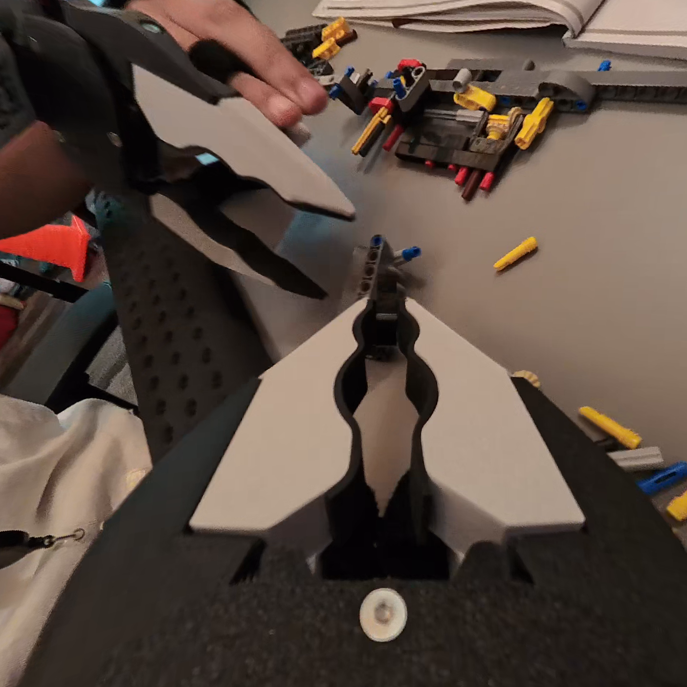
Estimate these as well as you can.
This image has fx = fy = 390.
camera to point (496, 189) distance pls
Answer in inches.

7.4in

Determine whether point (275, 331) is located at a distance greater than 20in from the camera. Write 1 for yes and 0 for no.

0

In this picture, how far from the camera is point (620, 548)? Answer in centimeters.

5.6cm

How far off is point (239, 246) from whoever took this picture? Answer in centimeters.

21.1cm

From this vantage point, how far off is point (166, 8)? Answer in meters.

0.198m

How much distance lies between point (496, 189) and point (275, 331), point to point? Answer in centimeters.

15.2cm

